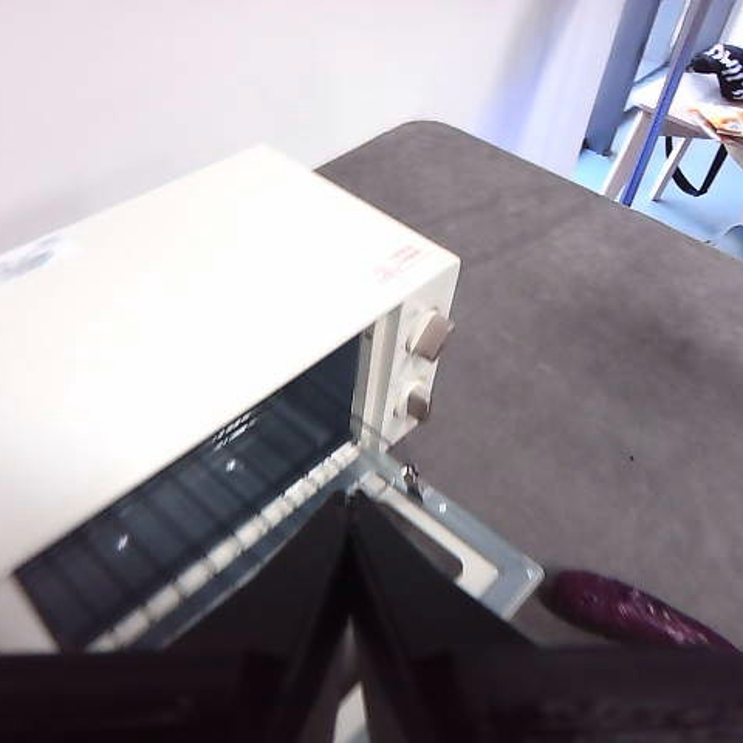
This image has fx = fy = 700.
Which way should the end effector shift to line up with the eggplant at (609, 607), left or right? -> Right.
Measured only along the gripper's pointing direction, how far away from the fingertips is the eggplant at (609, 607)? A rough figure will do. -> Around 30cm.
